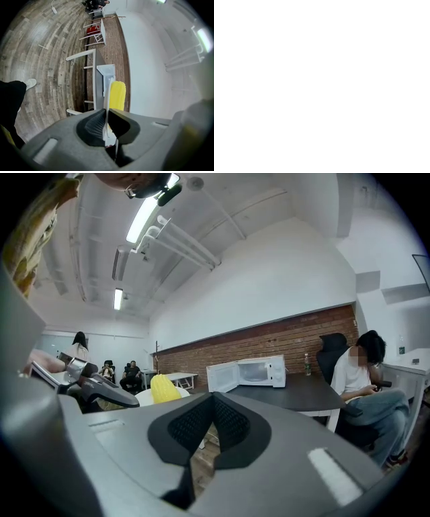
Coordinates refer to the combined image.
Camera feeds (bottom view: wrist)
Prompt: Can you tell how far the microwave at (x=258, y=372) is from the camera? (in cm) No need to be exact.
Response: The depth is 92 cm.

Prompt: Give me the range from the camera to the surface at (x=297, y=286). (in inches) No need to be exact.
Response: 36 in from the camera.

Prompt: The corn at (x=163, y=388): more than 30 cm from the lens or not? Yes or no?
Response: no

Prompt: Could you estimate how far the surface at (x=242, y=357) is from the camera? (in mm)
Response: Its depth is about 1484 mm.

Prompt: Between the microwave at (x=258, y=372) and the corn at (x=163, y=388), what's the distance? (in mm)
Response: ~922 mm

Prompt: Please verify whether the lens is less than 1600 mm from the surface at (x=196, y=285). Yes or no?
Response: no

